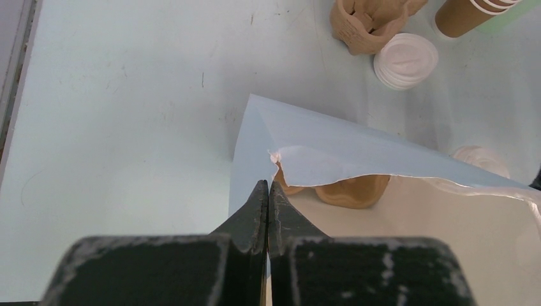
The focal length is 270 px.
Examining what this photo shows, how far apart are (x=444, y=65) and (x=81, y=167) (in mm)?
634

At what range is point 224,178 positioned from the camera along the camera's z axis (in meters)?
0.405

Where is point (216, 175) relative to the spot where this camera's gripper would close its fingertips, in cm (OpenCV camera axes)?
(-8.0, 1.4, 25.4)

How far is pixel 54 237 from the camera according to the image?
1.157ft

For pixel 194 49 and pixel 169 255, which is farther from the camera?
pixel 194 49

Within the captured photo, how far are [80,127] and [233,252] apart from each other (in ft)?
1.445

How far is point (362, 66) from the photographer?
1.589ft

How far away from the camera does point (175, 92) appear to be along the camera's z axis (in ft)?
1.372

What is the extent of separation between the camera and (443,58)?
1.702 feet

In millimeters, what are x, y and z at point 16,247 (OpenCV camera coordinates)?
(-322, 118, 344)

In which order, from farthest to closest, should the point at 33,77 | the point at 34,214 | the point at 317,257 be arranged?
the point at 33,77 > the point at 34,214 > the point at 317,257

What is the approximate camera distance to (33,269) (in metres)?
0.342

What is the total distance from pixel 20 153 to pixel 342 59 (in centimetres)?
50.6

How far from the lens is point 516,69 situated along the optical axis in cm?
54.4

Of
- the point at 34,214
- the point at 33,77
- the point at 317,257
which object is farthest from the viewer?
the point at 33,77

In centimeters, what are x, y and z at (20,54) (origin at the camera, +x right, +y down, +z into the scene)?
(-38.3, -15.2, 41.5)

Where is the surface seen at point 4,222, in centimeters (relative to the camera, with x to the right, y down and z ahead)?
(-34.1, 8.7, 34.7)

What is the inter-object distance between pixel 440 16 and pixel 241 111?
1.376 ft

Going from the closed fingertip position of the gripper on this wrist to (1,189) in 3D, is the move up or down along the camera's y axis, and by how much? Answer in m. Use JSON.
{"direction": "down", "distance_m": 0.029}

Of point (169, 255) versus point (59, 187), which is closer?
point (169, 255)

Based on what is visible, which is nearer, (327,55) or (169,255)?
(169,255)

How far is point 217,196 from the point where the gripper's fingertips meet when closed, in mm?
264

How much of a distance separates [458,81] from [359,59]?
0.201 metres

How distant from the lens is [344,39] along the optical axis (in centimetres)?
44.1

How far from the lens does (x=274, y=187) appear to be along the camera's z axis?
13.0 cm

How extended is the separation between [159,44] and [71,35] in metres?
0.128

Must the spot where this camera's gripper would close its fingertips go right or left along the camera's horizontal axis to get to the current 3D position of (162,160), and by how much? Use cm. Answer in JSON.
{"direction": "left", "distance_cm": 15.7}
